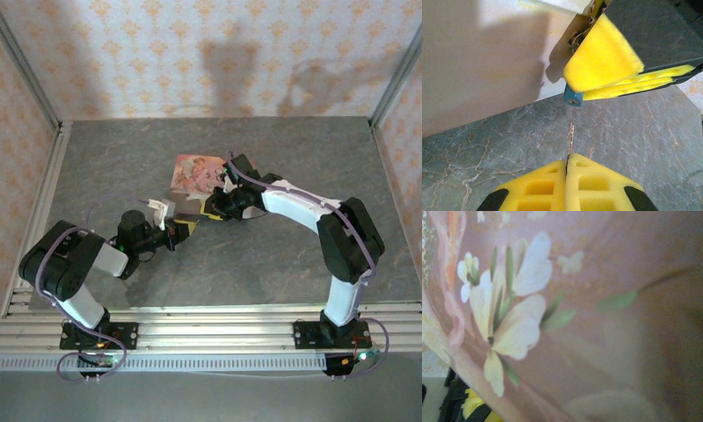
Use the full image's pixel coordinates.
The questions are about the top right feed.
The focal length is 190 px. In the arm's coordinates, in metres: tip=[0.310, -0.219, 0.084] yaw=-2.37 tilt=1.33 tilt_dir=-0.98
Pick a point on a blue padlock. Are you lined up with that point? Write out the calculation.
Blue padlock: pixel (572, 97)
Where the gripper would land, going straight down: (508, 205)
Gap right in the image ≈ -0.004 m
Gap up in the image ≈ 0.033 m
Image right, in the arm's axes = (cos(yaw), sin(yaw)) = (cos(-2.37), sin(-2.37)) = (-0.717, -0.697)
Image up, in the arm's axes = (-sin(yaw), cos(yaw)) = (0.697, -0.717)
Move = gap right * image right + gap up * image up = -0.004 * (-0.717, -0.697) + 0.033 * (0.697, -0.717) = (0.026, -0.021) m
Target = tip + move = (0.310, -0.219) + (0.026, -0.021) = (0.336, -0.240) m
Distance to move = sqrt(0.026^2 + (-0.021)^2) = 0.033 m
Lined up (within 0.02 m)? 0.033 >= 0.02, so no
